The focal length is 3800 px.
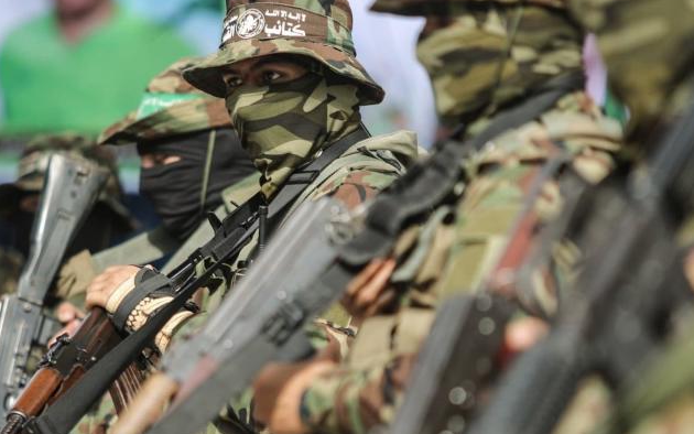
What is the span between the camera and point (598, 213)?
5.83 meters

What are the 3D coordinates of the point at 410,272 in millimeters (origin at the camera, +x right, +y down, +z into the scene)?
(112, 98, 6724)

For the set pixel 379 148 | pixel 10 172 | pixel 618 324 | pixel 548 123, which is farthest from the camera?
pixel 10 172

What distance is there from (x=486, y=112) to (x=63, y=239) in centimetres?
513

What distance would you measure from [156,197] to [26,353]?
61 cm

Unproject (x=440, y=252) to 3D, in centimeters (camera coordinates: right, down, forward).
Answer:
(16, 6, 664)

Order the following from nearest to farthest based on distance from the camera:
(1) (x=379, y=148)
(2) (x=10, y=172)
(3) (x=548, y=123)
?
(3) (x=548, y=123) → (1) (x=379, y=148) → (2) (x=10, y=172)

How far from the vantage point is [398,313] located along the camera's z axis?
22.8ft

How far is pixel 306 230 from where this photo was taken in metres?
7.21

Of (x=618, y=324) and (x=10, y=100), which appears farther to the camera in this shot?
(x=10, y=100)

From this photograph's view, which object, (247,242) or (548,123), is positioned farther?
(247,242)

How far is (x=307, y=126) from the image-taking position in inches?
363

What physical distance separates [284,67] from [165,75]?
2849 mm

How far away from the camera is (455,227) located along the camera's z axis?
256 inches

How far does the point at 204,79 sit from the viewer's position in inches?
383

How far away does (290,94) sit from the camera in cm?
920

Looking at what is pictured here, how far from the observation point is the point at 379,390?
6.34 m

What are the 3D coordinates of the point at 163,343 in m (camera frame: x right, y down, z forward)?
(-0.46, 0.31, 9.44)

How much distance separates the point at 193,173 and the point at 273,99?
2189mm

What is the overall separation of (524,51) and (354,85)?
2.53m

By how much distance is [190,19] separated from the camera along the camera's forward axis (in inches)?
718

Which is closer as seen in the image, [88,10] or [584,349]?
[584,349]

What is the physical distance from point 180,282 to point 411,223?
2.79 metres
